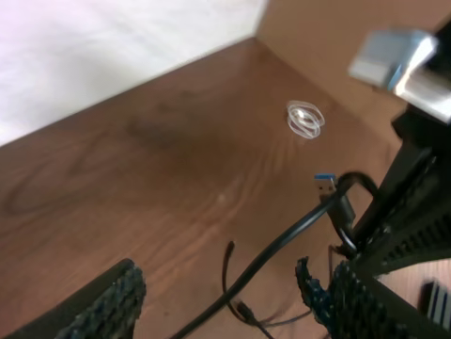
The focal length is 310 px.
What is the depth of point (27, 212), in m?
0.447
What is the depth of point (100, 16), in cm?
47.1
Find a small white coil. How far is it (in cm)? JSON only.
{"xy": [304, 116], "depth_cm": 82.6}
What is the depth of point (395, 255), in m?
0.174
